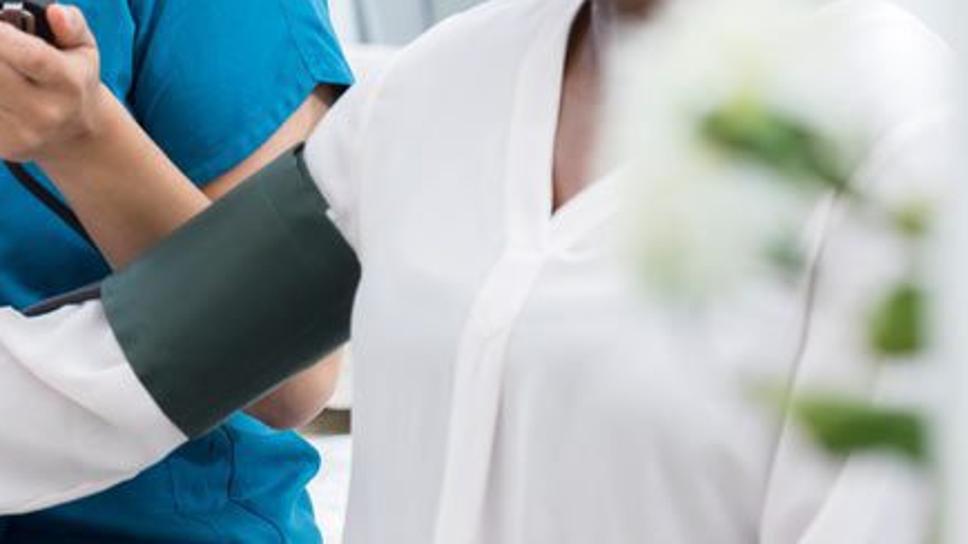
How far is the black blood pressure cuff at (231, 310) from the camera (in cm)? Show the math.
Opposite edges: (129, 365), (340, 230)
Real size ≈ 13.4 cm
Size in pixels = √((340 − 129)² + (365 − 230)²) = 250 px
Focal length ≈ 5080 px
Distance from the camera = focal length × real size / size in pixels = 5080 × 13.4 / 250 = 272.3 cm
